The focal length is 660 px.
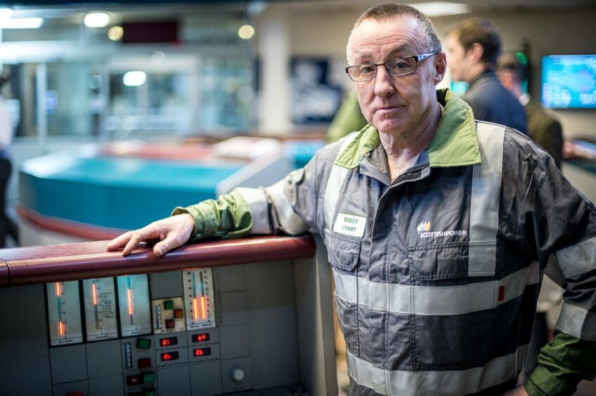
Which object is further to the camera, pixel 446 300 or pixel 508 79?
pixel 508 79

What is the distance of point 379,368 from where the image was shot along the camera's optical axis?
148cm

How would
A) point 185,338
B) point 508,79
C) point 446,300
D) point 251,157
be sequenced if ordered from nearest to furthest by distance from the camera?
point 446,300, point 185,338, point 508,79, point 251,157

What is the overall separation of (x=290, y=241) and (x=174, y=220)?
1.01ft

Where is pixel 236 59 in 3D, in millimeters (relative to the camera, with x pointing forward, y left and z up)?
(11672, 1085, 2450)

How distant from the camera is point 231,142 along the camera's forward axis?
5.98m

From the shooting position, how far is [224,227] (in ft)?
5.68

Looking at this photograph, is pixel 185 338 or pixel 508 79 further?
pixel 508 79

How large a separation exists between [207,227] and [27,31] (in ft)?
36.0

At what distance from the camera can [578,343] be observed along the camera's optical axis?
1358 millimetres

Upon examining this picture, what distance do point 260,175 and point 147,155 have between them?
5.03 feet

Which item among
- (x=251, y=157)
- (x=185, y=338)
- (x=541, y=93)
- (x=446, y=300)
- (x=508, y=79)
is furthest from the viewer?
(x=541, y=93)

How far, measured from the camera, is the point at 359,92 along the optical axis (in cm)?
154

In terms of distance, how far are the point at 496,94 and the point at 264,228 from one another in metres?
1.39

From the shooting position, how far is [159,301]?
1677 millimetres

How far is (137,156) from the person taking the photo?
5.82 metres

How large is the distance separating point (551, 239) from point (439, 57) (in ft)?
1.63

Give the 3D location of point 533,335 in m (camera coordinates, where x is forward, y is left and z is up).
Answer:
(3.15, -1.12, -0.65)

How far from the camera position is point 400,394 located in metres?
1.45

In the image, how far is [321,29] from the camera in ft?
39.3

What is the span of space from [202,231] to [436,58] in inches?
28.0

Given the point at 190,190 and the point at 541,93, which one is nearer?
the point at 190,190

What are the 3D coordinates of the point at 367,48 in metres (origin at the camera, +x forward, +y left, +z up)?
(1.48, -0.16, 0.33)
